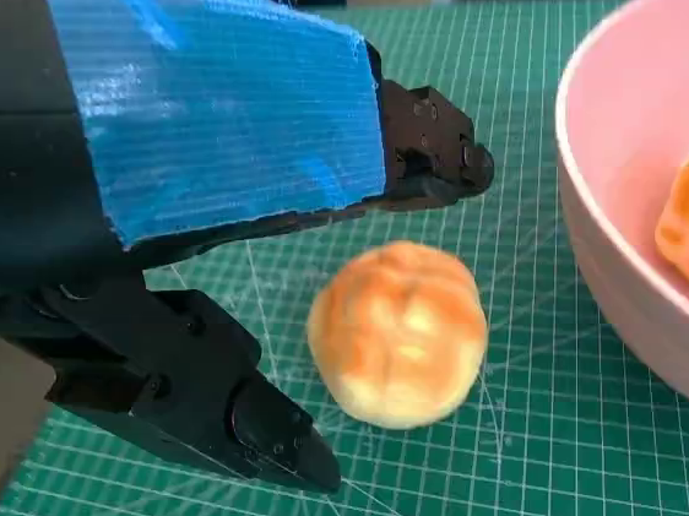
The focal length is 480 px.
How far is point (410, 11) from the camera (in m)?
0.38
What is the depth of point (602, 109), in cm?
17.4
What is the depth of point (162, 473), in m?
0.21
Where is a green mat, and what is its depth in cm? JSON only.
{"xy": [546, 504], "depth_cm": 18.0}
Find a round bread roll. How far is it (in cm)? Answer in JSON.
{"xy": [399, 333], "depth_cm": 17.5}
